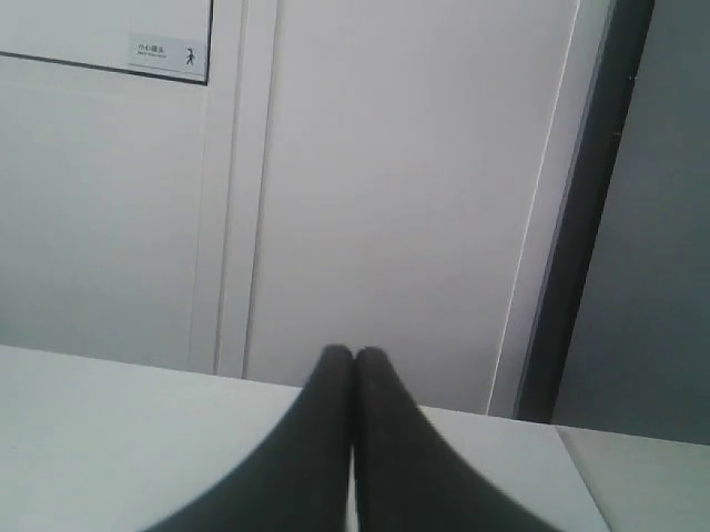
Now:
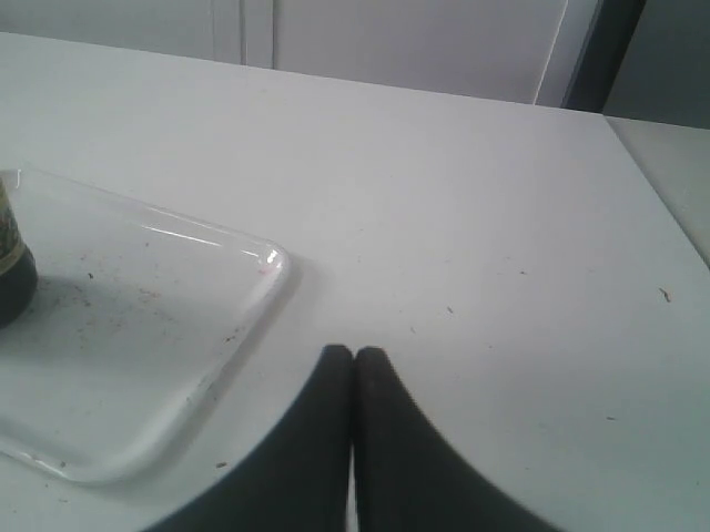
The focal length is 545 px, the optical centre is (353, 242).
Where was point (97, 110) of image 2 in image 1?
[65, 448]
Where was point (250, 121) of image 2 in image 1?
[215, 453]
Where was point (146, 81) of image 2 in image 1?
[120, 404]
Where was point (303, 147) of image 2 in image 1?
hidden
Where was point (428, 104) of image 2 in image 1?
hidden
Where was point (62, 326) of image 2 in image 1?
out of view
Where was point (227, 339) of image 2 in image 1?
out of view
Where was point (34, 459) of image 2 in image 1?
out of view
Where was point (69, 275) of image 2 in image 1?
out of view
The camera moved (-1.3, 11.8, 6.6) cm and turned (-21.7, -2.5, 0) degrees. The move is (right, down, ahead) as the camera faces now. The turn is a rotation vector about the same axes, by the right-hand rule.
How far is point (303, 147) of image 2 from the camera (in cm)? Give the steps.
Same point in image 1: hidden, so can't triangulate
Depth by eye ~ 54.0 cm
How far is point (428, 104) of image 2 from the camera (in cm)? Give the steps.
Same point in image 1: hidden, so can't triangulate
Depth by eye ~ 66.3 cm
